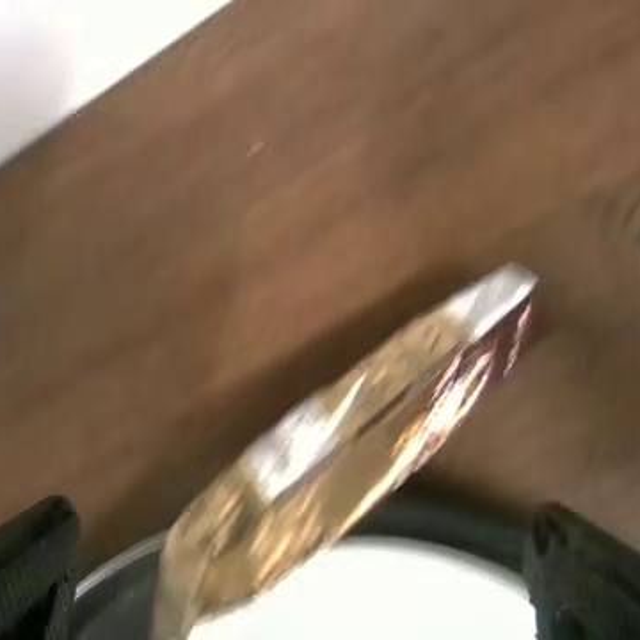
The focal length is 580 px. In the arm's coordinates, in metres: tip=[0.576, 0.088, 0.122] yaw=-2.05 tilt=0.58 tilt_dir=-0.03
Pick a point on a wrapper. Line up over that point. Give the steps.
Wrapper: at (356, 427)
Going straight down, the gripper lands at: (381, 454)
Gap right in the picture ≈ -0.008 m
Gap up in the picture ≈ 0.008 m
Picture right, in the arm's axes = (cos(yaw), sin(yaw)) = (cos(-2.05), sin(-2.05)) = (-0.461, -0.887)
Picture up, in the arm's axes = (-sin(yaw), cos(yaw)) = (0.887, -0.461)
Move = gap right × picture right + gap up × picture up = -0.008 × (-0.461, -0.887) + 0.008 × (0.887, -0.461) = (0.011, 0.003) m
Goal = tip + move = (0.576, 0.088) + (0.011, 0.003) = (0.587, 0.091) m
Distance to move = √(0.011² + 0.003²) = 0.011 m
Lined up before the move (within 0.02 m)? 0.011 < 0.02, so yes
